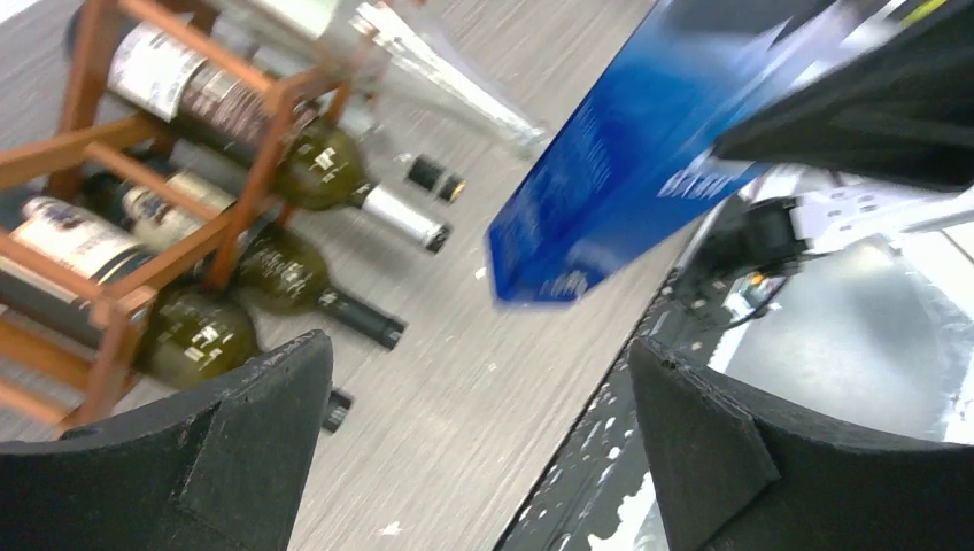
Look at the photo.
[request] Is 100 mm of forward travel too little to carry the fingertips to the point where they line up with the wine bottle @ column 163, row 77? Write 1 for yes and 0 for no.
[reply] 1
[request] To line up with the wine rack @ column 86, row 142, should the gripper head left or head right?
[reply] Left
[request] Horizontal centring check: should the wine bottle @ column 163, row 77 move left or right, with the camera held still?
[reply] Right
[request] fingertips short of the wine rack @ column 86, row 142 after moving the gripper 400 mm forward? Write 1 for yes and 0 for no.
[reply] 0
